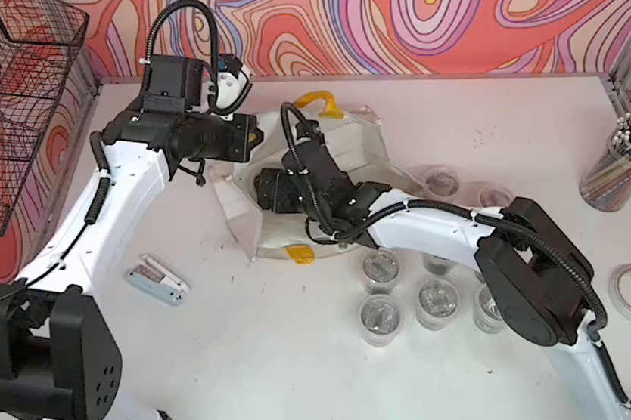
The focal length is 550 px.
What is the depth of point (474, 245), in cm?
56.5
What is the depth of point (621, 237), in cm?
99.8
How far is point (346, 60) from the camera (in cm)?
123.8
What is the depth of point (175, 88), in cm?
64.7
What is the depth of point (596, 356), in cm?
58.8
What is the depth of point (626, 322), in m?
0.88
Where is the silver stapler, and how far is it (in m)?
(153, 279), 0.905 m
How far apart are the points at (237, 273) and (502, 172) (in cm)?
52.9
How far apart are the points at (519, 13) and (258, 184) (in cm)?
65.9
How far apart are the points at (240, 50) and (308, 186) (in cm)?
55.4
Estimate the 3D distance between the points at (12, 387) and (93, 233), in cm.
13.3
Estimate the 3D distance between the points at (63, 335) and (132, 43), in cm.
85.8
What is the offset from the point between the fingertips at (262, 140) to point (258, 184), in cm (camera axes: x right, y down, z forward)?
-0.8, 6.9, 1.1
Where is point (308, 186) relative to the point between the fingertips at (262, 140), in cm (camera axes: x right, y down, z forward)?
7.4, 6.1, -11.3
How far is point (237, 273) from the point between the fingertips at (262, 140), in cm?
25.0
